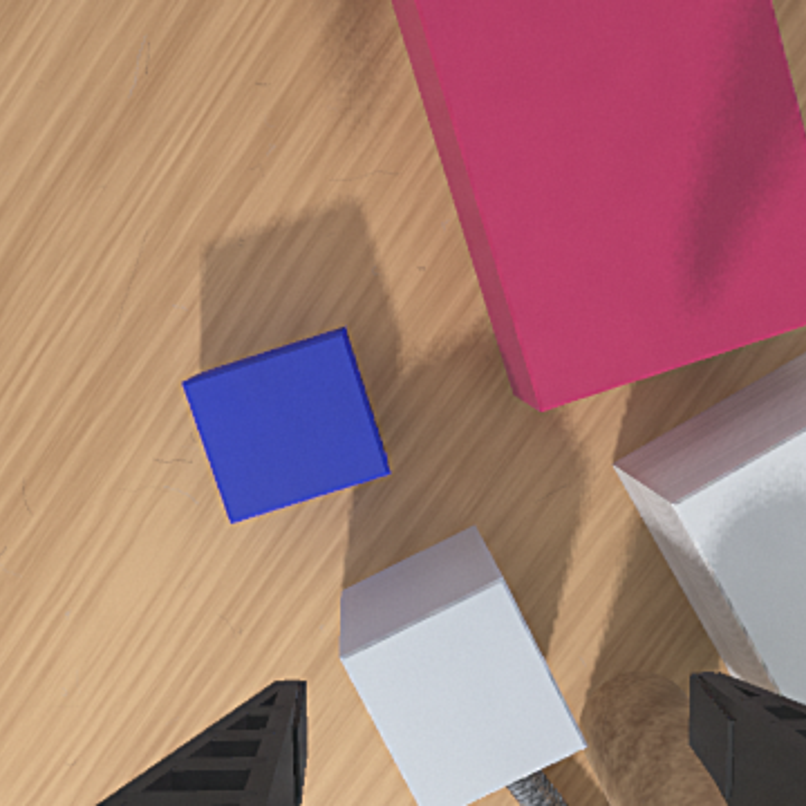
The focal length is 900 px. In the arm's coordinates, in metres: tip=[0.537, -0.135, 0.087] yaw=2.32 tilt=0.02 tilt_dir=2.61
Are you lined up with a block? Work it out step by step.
Block: pixel (453, 675)
Going straight down, the gripper lands at: (464, 618)
Error right in the picture ≈ -0.003 m
Error up in the picture ≈ -0.012 m
Picture right, in the arm's axes = (cos(yaw), sin(yaw)) = (cos(2.32), sin(2.32)) = (-0.681, 0.732)
Picture up, in the arm's axes = (-sin(yaw), cos(yaw)) = (-0.732, -0.681)
Move = error right × picture right + error up × picture up = -0.003 × (-0.681, 0.732) + (-0.012) × (-0.732, -0.681) = (0.011, 0.006) m
Target = tip + move = (0.537, -0.135) + (0.011, 0.006) = (0.548, -0.129) m
Length of the move = √(0.011² + 0.006²) = 0.013 m
Lined up (within 0.02 m)? 0.013 < 0.02, so yes
